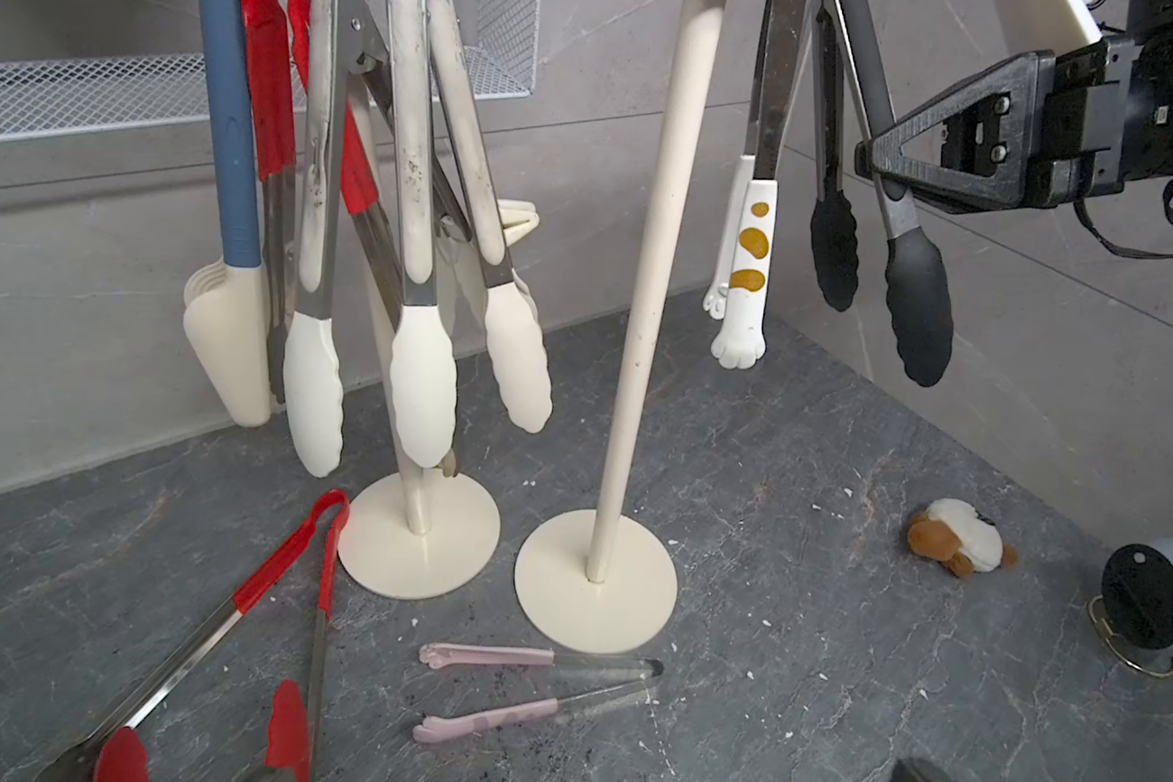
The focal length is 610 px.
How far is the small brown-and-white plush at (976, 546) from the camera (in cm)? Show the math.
Actual size ≈ 10.1 cm
Edges: (916, 514), (1011, 566)
Size in pixels = √((1011 - 916)² + (566 - 514)²) = 108 px
Depth = focal length · actual size / size in pixels = 610 · 10.1 / 108 = 57.0 cm
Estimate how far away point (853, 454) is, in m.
0.67
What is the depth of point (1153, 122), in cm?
30.1
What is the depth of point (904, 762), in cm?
9.3
